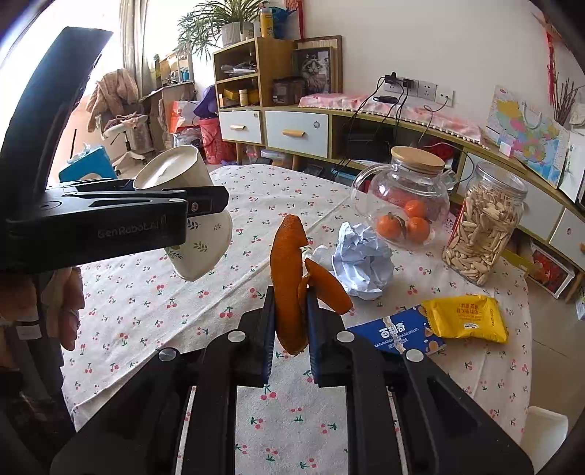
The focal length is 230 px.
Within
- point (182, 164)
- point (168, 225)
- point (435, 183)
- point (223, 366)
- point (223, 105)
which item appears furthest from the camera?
point (223, 105)

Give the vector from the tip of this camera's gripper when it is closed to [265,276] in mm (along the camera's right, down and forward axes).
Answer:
(-34, 9, 145)

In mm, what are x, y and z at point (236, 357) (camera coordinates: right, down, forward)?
(-20, 42, 70)

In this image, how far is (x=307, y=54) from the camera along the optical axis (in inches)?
36.07

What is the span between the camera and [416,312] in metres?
0.20

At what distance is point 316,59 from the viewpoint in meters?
0.91

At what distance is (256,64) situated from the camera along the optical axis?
844 mm

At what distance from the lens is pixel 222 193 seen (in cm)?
14.6

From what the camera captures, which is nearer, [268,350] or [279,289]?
[268,350]

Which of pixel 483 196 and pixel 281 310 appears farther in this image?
pixel 483 196

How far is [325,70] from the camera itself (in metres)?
0.93

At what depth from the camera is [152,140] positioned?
6.667 ft

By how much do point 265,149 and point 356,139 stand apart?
1.683 ft

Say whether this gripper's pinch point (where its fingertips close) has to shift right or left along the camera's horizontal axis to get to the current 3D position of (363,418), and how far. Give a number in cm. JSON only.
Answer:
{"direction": "right", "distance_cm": 1.7}

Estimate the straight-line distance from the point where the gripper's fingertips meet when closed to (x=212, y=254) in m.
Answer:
0.07

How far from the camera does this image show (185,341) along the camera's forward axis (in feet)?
0.66

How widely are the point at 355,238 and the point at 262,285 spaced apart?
0.398ft

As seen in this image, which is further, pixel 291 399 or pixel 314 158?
pixel 314 158

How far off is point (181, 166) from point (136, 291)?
0.733 feet

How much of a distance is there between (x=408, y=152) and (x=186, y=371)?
341 millimetres

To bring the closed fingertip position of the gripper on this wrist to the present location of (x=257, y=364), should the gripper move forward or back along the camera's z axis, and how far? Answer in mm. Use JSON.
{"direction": "back", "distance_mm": 61}

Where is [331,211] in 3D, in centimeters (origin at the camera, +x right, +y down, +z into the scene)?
(6.5, -4.6, 37.6)

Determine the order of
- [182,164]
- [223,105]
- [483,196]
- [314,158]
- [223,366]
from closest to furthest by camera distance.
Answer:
[223,366]
[182,164]
[483,196]
[314,158]
[223,105]

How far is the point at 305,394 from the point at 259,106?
1189 mm

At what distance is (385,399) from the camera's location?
47 millimetres

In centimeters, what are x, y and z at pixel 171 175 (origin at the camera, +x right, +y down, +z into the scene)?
(-7.9, -4.1, 12.8)

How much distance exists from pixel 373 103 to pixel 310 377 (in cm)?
91.0
